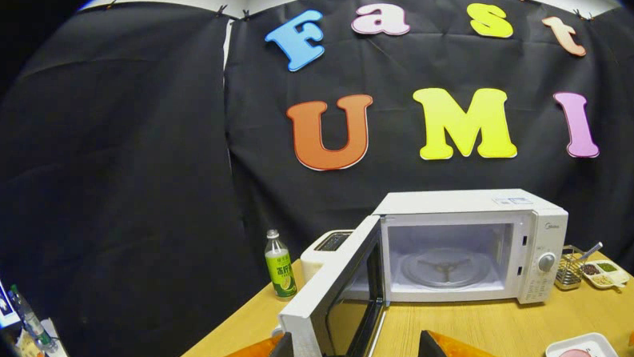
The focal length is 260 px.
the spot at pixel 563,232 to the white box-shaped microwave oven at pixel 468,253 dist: 279 mm
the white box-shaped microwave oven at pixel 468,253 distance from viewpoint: 547 mm
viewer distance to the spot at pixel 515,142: 675 mm
